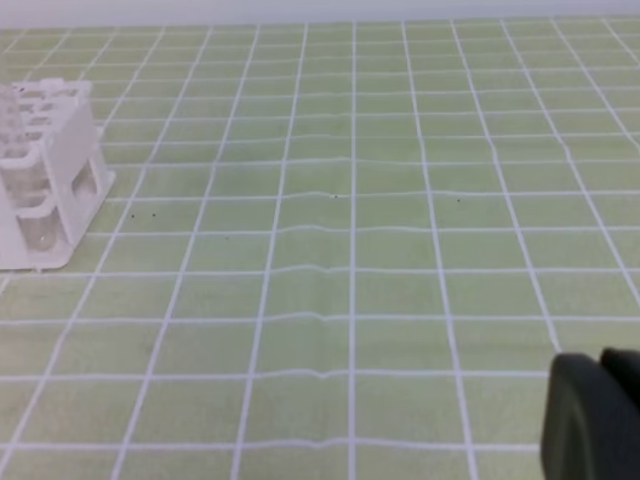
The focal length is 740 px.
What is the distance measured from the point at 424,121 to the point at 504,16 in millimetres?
255

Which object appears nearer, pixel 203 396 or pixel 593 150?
pixel 203 396

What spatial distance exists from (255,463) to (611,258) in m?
0.225

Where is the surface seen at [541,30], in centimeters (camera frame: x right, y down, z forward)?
(20.7, -19.6, 70.1)

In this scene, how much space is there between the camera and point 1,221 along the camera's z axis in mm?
398

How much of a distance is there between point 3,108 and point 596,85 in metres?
0.434

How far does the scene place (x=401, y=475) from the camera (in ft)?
0.941

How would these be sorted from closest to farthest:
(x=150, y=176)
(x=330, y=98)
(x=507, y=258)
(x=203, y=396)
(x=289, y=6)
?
(x=203, y=396) → (x=507, y=258) → (x=150, y=176) → (x=330, y=98) → (x=289, y=6)

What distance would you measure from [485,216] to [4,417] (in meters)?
0.278

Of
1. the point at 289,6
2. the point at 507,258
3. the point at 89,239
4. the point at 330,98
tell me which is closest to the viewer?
the point at 507,258

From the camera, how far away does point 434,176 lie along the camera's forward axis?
47.9 cm

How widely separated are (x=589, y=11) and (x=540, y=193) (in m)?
0.365

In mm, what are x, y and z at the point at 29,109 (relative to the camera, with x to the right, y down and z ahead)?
(-167, -75, 427)

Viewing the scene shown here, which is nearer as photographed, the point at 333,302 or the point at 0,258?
the point at 333,302

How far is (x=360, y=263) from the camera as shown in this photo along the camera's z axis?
404 millimetres

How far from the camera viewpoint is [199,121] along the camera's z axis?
56.4 cm

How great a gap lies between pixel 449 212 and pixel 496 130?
0.117 m

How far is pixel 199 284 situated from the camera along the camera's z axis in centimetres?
39.4

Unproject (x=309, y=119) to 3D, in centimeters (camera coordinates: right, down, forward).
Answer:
(-0.8, -9.1, 55.8)

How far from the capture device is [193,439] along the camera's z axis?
0.306 m

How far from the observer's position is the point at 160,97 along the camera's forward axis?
0.604 metres

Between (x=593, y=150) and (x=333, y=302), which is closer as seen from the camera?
(x=333, y=302)

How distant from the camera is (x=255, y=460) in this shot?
0.295m
